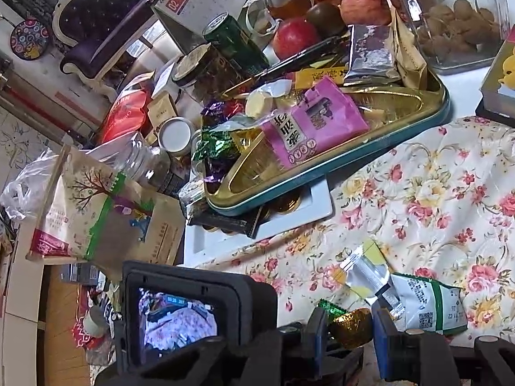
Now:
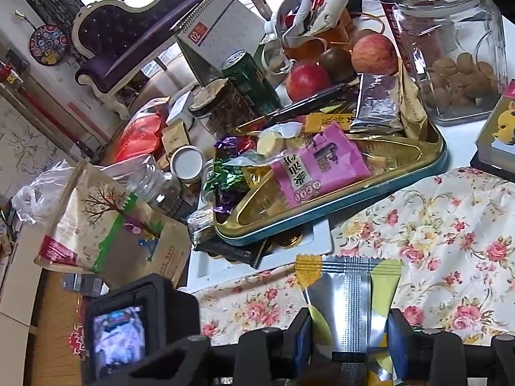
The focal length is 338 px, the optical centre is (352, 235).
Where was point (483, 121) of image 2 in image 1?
[486, 68]
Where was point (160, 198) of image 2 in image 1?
[149, 174]
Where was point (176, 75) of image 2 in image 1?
[162, 51]
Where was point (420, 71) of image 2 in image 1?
[416, 18]
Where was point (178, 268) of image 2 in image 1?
[173, 245]
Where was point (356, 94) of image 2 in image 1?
[348, 46]
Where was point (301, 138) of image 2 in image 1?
[291, 96]
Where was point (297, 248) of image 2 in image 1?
[296, 212]
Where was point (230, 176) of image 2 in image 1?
[218, 142]
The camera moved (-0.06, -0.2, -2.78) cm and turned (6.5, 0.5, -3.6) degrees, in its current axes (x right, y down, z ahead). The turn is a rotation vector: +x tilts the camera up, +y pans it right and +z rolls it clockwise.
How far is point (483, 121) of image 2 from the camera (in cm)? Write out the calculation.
In image 1: (486, 68)
Lens distortion: too large to triangulate
Depth: about 41.4 cm
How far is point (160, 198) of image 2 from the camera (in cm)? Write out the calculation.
In image 1: (149, 174)
Lens distortion: too large to triangulate
Depth: about 47.0 cm
